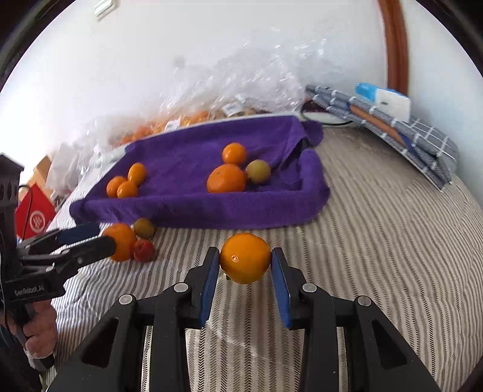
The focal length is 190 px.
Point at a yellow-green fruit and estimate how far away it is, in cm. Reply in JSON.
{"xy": [257, 170], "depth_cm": 19.2}
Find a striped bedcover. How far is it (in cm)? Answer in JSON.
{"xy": [389, 238], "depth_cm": 13.2}
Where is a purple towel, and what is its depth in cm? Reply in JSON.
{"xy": [180, 159], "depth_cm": 29.9}
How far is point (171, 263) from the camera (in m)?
0.16
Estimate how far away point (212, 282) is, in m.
0.09
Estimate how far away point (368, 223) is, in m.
0.15
